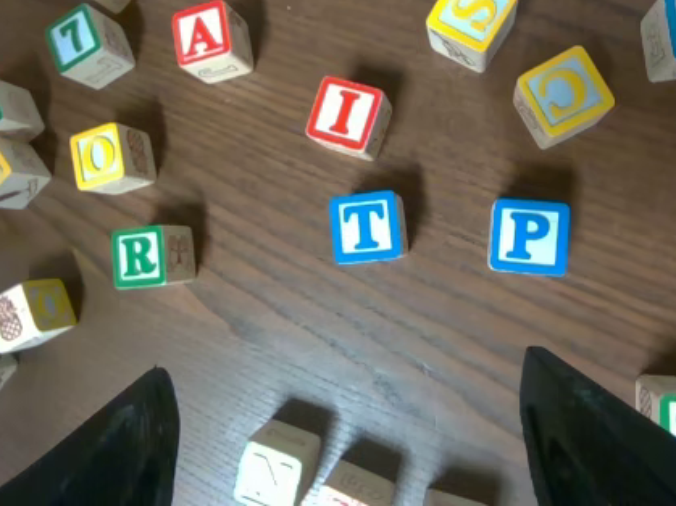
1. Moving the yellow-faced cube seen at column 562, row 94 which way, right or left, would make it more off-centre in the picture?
Right
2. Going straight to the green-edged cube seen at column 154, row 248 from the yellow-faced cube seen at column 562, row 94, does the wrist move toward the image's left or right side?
Left
